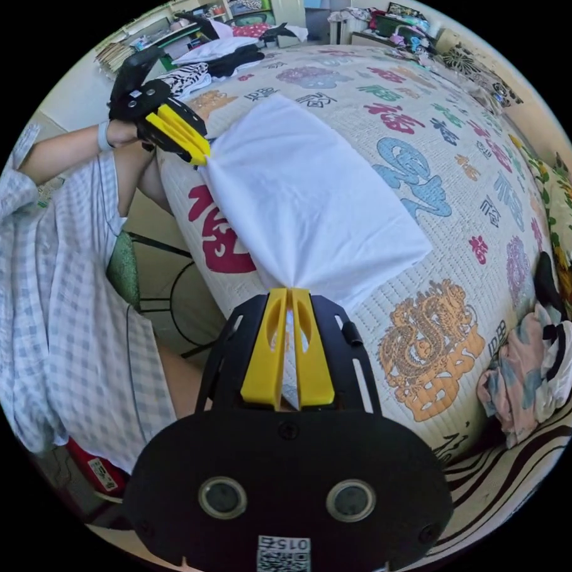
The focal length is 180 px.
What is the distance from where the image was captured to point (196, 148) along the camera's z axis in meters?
0.198

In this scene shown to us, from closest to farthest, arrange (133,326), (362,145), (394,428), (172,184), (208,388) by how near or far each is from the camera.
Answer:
(394,428) → (208,388) → (133,326) → (362,145) → (172,184)

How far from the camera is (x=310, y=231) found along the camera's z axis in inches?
7.37

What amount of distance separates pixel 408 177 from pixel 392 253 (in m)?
0.131

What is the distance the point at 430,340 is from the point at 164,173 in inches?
20.21

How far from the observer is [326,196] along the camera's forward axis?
19.2 cm

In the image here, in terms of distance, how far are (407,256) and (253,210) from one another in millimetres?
191

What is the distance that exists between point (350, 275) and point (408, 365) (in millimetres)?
129

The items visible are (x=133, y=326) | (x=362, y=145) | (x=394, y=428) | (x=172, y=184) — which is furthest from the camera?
(x=172, y=184)

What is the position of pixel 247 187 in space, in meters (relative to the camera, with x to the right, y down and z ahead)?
(-0.051, -0.130, 0.211)

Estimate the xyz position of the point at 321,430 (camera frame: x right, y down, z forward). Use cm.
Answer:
(1.1, 4.3, 4.2)

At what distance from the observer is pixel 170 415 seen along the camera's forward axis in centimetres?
12.3

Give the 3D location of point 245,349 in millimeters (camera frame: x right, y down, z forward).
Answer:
(-18, 28, 75)

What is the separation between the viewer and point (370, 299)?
181mm

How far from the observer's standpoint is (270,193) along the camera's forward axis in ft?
0.669

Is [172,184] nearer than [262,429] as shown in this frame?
No

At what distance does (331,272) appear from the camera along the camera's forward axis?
0.595 feet

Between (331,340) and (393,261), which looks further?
(393,261)

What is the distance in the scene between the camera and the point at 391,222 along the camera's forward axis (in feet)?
0.599

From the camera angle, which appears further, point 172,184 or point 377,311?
point 172,184

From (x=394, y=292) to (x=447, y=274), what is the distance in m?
0.089

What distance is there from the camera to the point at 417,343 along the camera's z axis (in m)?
0.165

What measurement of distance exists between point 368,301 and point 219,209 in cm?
21.5
